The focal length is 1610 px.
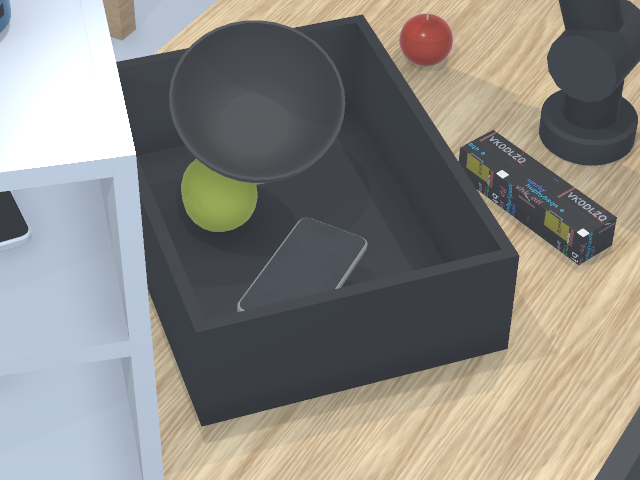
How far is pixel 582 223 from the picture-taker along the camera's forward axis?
5.222ft

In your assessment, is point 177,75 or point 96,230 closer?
point 96,230

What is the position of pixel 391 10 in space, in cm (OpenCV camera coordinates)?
(8.6, -27.6, 193.5)

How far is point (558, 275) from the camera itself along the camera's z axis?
1593 mm

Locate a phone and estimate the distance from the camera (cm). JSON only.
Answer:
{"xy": [305, 264], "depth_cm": 151.9}

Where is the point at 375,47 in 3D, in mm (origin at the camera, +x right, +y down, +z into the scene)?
(58, -200, 1672)

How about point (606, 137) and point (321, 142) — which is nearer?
point (321, 142)

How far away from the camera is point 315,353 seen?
143.0cm

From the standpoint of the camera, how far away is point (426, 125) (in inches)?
62.01

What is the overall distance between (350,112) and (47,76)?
2.585 feet

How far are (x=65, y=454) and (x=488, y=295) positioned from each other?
44.5 cm

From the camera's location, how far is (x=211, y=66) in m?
1.602

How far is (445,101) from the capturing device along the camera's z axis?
5.912 ft

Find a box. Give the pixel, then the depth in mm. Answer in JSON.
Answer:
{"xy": [538, 197], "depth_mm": 1620}

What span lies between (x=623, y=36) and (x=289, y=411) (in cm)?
52.9

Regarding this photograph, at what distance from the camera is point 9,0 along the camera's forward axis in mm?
1057

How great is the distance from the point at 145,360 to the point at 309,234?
0.490m

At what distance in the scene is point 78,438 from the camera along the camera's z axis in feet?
3.960

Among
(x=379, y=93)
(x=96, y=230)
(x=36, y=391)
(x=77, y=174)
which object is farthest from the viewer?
(x=379, y=93)
